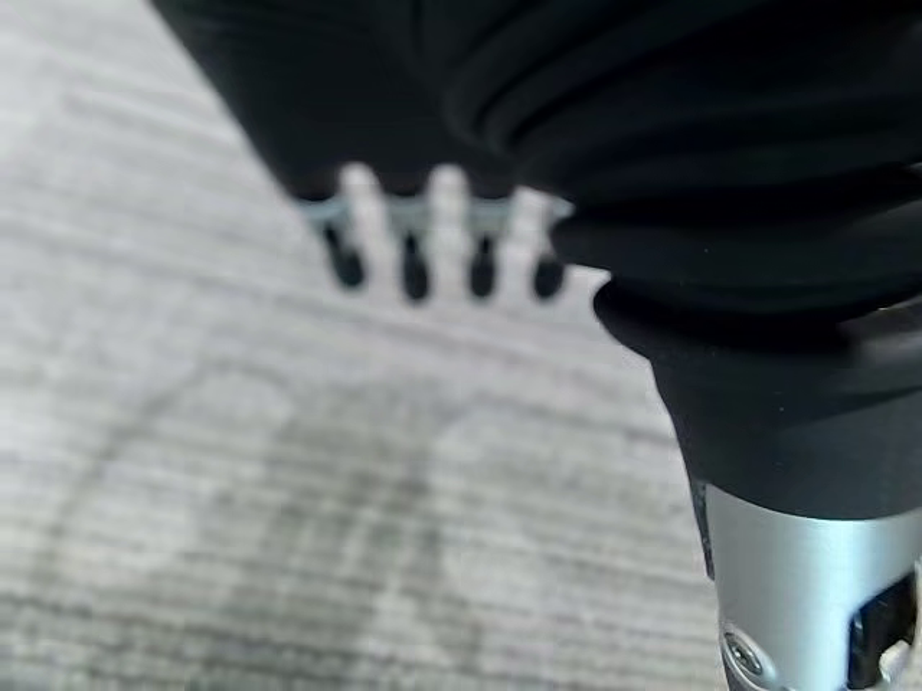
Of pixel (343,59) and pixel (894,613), pixel (343,59) is higher.
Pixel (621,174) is 7 inches above the floor.
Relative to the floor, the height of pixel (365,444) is 0 inches.
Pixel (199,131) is 0 inches above the floor.
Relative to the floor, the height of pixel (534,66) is 7 inches.
